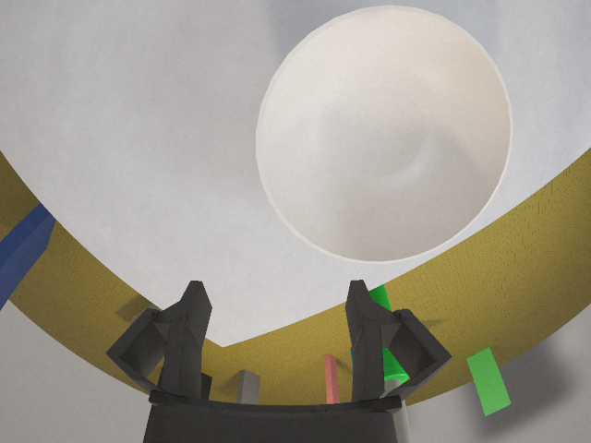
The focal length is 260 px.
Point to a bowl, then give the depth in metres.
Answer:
[383, 135], 0.188 metres

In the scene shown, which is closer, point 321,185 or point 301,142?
point 301,142

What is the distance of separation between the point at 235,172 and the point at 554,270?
8.411ft

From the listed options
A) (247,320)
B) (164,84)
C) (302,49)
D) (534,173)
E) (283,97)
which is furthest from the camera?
(247,320)

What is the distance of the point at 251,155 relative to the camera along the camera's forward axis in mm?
203

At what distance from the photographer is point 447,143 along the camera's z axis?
7.11 inches

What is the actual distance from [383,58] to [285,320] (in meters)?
0.321

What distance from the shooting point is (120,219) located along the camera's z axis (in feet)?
0.787

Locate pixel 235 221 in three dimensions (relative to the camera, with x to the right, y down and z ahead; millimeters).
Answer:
(-57, 0, 241)

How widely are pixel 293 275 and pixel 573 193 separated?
1.921m

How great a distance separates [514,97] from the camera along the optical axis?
15.9 centimetres

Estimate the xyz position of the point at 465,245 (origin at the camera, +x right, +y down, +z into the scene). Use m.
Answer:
(0.910, 0.126, 1.169)

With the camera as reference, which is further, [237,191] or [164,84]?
[237,191]

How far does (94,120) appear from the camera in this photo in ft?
0.577

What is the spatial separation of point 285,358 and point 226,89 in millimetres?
2052

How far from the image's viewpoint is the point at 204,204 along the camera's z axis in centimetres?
23.0

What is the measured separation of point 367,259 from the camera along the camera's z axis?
19.6 cm

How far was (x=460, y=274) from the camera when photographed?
1302 millimetres
